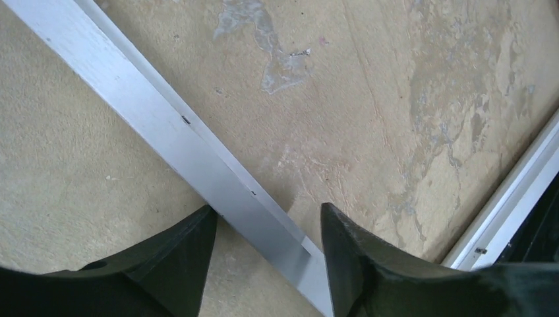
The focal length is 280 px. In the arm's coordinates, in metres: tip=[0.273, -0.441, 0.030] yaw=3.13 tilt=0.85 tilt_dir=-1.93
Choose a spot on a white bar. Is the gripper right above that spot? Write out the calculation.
White bar: at (70, 24)
Spot straight below the gripper: (268, 209)
Error right in the picture ≈ -0.080 m
Error up in the picture ≈ 0.077 m
Picture right, in the arm's axes = (cos(yaw), sin(yaw)) = (cos(3.13), sin(3.13)) = (-1.000, 0.012)
Picture up, in the arm's axes = (-sin(yaw), cos(yaw)) = (-0.012, -1.000)
Move = error right × picture right + error up × picture up = -0.080 × (-1.000, 0.012) + 0.077 × (-0.012, -1.000) = (0.079, -0.078) m
Target = tip + move = (0.273, -0.441) + (0.079, -0.078) = (0.352, -0.519) m
Length of the move = √(0.079² + (-0.078)²) = 0.111 m
Lined up (within 0.02 m)? 0.111 ≥ 0.02, so no
